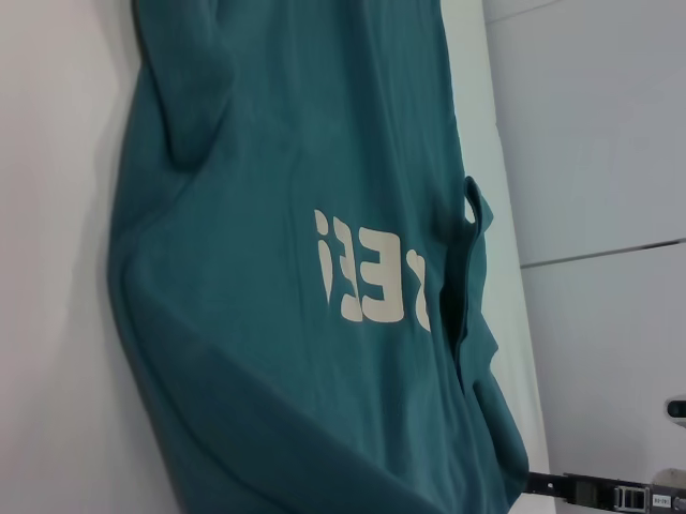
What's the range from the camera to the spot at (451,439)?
Approximately 45.2 cm.

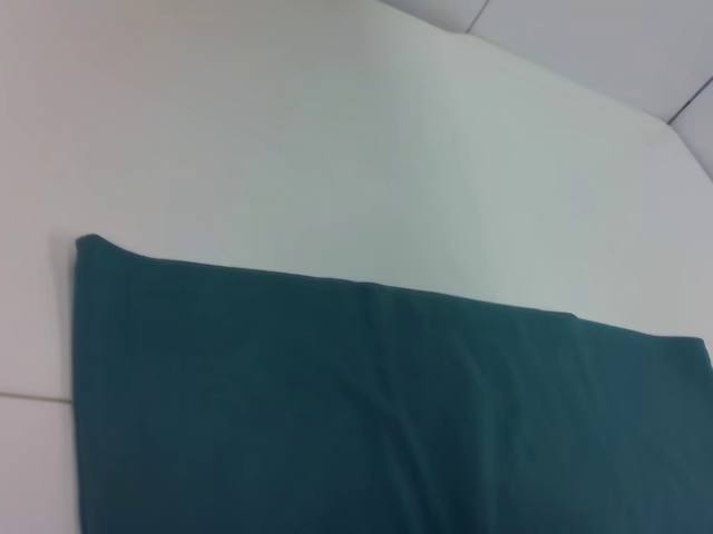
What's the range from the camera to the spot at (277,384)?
Approximately 35.9 cm.

